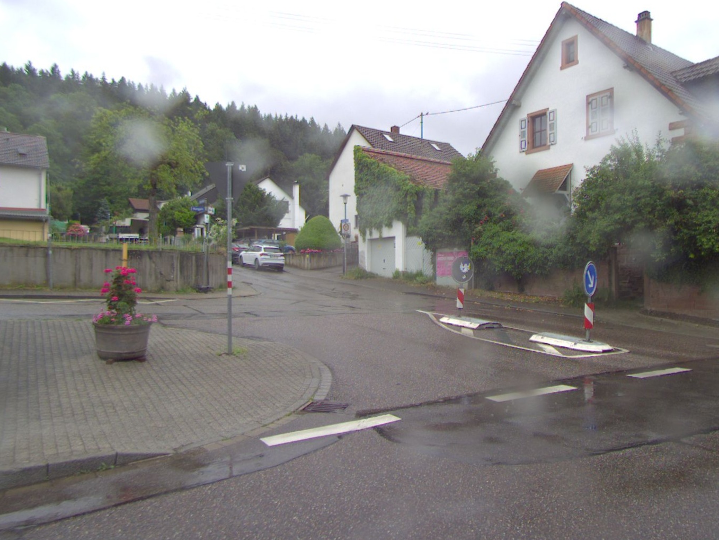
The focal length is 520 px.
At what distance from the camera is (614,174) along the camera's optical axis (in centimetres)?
1624

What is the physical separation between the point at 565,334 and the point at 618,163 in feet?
26.4

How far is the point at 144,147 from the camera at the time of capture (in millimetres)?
22792

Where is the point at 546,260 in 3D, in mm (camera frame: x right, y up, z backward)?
(6867, 356, -19212)

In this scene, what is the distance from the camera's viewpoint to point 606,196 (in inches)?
613

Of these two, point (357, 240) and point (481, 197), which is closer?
point (481, 197)

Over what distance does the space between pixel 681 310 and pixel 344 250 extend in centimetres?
2171

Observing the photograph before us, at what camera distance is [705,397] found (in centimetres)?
1516

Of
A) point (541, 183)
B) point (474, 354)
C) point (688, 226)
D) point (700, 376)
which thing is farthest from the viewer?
point (541, 183)

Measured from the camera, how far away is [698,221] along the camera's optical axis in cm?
1388

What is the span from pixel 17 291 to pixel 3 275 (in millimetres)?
1505

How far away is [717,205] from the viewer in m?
13.5

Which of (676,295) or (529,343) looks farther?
(676,295)

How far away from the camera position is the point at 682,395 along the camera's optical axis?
15.7 metres

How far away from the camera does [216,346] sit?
27.0 ft

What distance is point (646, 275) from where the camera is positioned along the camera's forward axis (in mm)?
16786

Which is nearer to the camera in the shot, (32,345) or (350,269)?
(32,345)

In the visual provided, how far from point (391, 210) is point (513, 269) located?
8724 mm

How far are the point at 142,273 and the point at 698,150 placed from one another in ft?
56.4

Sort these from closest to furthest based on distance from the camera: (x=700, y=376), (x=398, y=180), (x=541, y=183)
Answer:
(x=700, y=376)
(x=541, y=183)
(x=398, y=180)

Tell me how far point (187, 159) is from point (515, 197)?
1523 cm

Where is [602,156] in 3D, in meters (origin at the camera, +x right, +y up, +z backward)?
(7.59, 3.39, -16.32)

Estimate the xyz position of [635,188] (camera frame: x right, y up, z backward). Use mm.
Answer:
(7887, 2260, -14985)
